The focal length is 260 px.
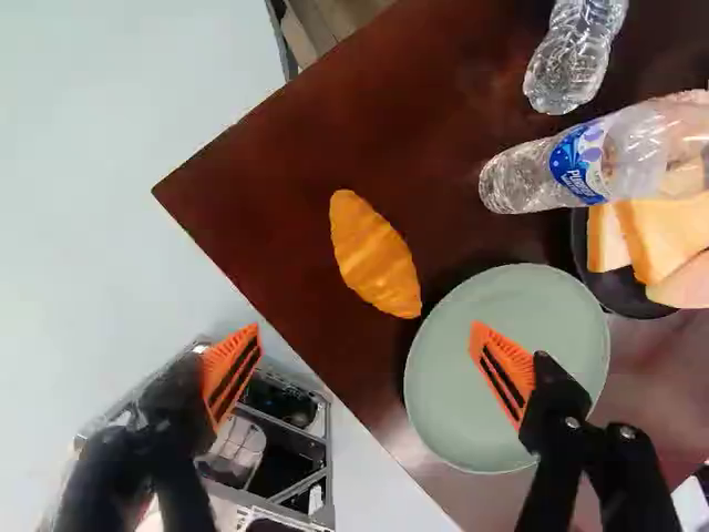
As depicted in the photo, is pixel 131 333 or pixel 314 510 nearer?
pixel 314 510

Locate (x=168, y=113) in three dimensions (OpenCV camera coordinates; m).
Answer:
(-0.654, -0.543, 0.880)

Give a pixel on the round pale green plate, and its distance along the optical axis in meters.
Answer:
(554, 320), 0.315 meters

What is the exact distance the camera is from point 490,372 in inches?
6.04

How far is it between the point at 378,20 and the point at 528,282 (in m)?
0.30

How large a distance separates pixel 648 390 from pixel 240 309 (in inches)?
42.85

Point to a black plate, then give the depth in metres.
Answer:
[619, 292], 0.322 metres

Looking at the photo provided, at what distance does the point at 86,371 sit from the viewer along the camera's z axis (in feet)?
3.21

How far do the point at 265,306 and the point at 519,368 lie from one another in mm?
229

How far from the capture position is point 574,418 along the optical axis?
110 millimetres

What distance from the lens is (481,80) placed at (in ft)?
0.89

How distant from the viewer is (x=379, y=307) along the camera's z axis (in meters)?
0.27

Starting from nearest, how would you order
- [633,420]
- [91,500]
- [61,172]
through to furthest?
[91,500] → [633,420] → [61,172]

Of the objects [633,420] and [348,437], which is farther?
[348,437]

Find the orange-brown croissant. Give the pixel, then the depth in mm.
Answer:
(374, 255), 236 mm

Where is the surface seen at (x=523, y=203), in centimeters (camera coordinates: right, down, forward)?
(14.2, -6.5, 23.8)

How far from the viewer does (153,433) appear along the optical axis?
0.327 feet

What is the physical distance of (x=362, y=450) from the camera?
1.18m

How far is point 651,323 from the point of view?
0.35 metres

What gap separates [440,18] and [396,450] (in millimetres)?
469
